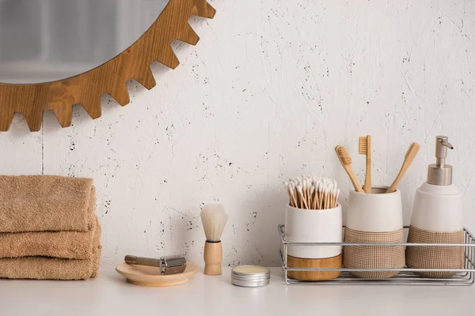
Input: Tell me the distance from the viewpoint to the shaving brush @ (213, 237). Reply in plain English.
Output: The shaving brush @ (213, 237) is at a depth of 129.1cm.
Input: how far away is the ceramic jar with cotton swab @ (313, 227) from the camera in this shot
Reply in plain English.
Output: The distance from the camera to the ceramic jar with cotton swab @ (313, 227) is 124.2cm.
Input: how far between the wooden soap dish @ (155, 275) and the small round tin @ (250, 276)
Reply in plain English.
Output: A string stretched from the wooden soap dish @ (155, 275) to the small round tin @ (250, 276) would measure 12.5cm.
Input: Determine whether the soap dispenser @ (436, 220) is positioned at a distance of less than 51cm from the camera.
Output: No.
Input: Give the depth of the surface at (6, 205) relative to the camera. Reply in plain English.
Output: The estimated depth of the surface at (6, 205) from the camera is 124.7cm.
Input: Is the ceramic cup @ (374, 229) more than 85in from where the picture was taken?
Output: No.
